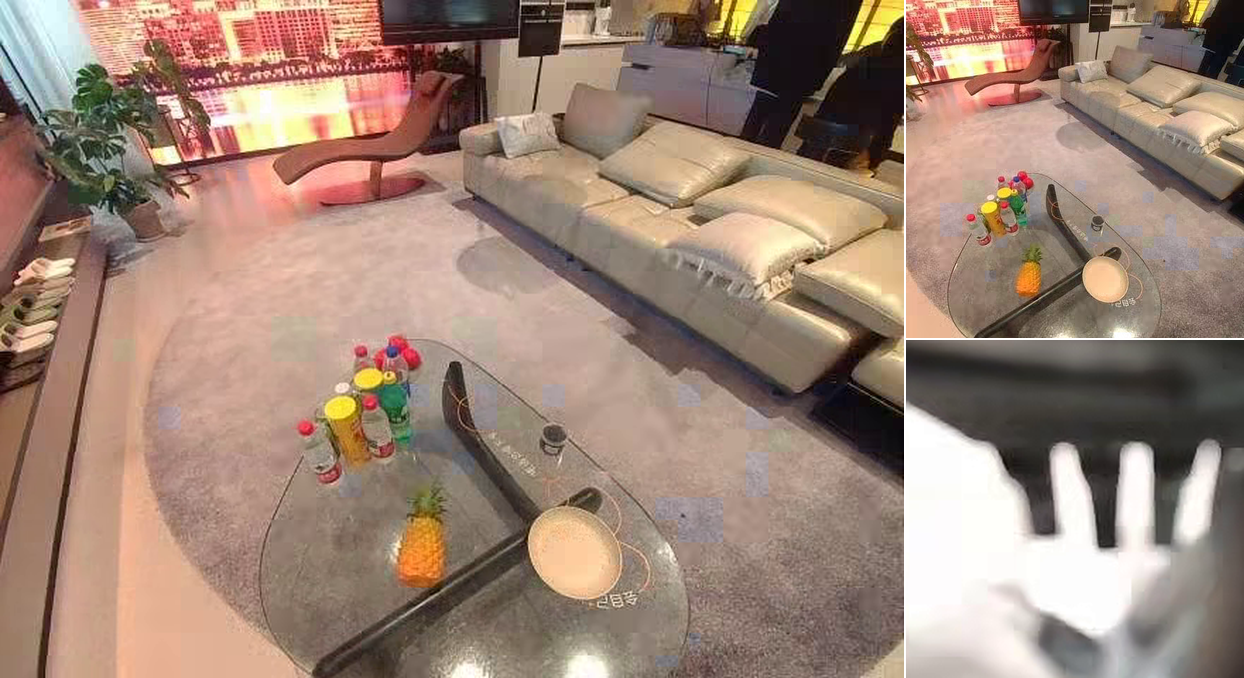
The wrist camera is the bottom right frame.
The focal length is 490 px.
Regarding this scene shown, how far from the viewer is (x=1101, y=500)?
0.137 meters

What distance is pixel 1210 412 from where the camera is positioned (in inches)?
2.43

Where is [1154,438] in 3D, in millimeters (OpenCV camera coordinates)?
(12, -10, 76)

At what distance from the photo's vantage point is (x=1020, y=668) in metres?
0.114

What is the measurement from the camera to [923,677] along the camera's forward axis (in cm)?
7.2

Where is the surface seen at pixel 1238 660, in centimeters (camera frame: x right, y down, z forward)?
(2.0, 1.9, 5.7)

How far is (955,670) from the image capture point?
77 mm

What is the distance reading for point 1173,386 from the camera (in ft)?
0.185

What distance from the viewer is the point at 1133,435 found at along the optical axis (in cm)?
7.5

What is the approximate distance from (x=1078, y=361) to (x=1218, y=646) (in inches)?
1.46

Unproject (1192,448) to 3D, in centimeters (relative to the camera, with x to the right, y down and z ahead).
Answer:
(1.9, -1.0, 8.0)

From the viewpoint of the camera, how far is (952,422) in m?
0.070

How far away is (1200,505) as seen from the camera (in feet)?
0.573
